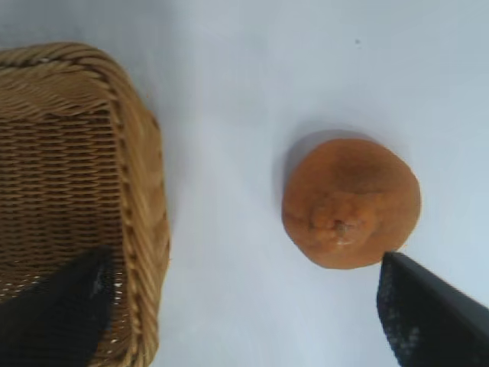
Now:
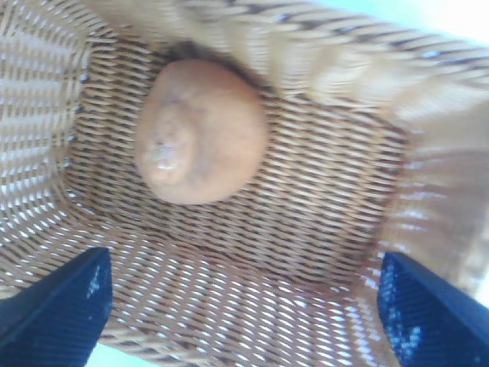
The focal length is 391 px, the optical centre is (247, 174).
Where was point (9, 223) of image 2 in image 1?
out of view
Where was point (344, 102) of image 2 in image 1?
[77, 109]
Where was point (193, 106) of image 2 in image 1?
out of view
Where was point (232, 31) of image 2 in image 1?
out of view
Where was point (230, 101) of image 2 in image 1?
out of view
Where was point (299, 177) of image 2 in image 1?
[81, 180]
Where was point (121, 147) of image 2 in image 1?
out of view
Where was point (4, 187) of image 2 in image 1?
out of view
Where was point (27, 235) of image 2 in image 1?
out of view
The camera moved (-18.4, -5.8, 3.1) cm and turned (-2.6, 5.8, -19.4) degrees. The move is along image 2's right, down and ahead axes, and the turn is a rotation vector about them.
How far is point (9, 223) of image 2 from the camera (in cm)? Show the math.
Same point in image 1: out of view, so can't triangulate
Estimated depth ≈ 25.3 cm
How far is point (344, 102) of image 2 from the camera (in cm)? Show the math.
Same point in image 1: (77, 109)
Lens distortion: small
Corrected for the turn = (77, 109) rotated by (2.6, -5.8, 19.4) degrees = (63, 24)
Shift in x = 63 - 344 = -281 px
Pixels from centre = 63 - 247 = -184 px
Depth = (focal length * move right - pixels from centre * move ahead) / shift = (391 * (-18.4) - (-184) * 3.1) / (-281) = (-7194.4 - (-570.4)) / (-281) = -6624 / (-281) = 23.6 cm
